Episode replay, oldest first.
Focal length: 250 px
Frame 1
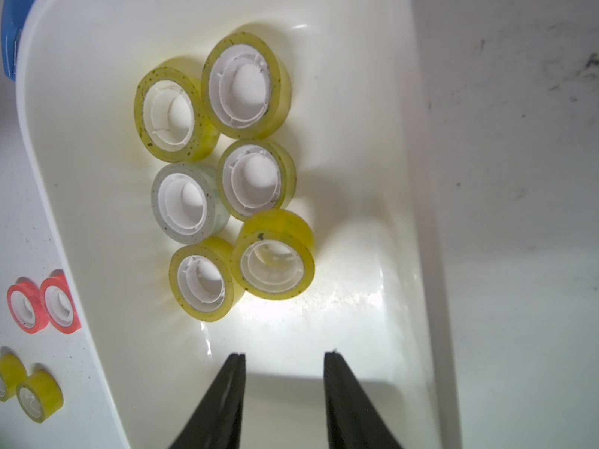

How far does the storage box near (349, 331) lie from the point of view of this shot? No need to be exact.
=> 16 centimeters
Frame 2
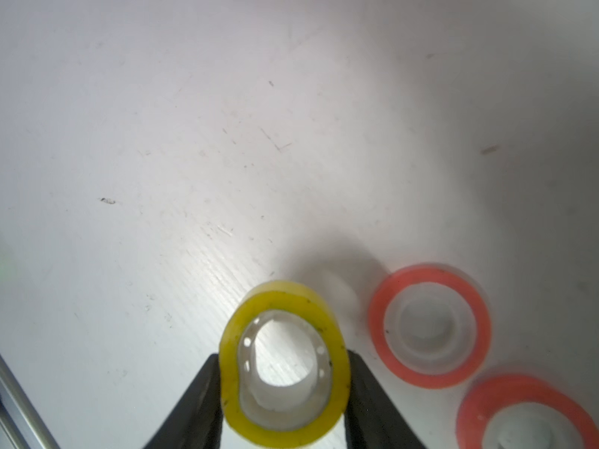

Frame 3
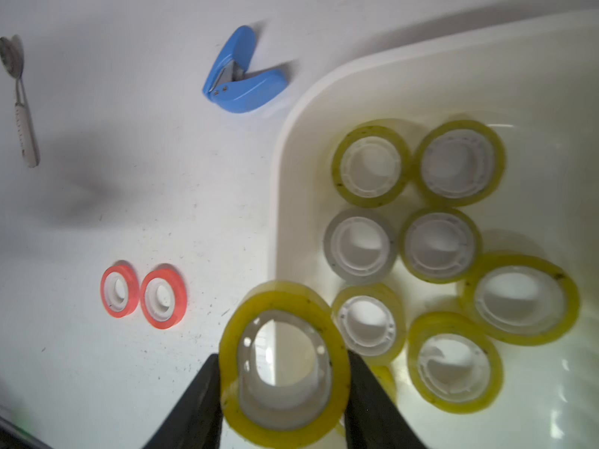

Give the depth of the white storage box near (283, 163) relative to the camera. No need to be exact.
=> 13 centimeters
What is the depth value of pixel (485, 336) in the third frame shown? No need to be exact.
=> 15 centimeters
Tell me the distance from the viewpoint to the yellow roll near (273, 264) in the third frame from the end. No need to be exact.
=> 15 centimeters
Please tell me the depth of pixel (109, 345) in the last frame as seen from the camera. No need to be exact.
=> 27 centimeters
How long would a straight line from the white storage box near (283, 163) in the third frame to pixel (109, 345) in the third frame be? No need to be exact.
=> 29 centimeters
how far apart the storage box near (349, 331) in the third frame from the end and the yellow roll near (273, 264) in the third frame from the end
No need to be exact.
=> 6 centimeters
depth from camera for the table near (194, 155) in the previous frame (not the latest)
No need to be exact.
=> 13 centimeters
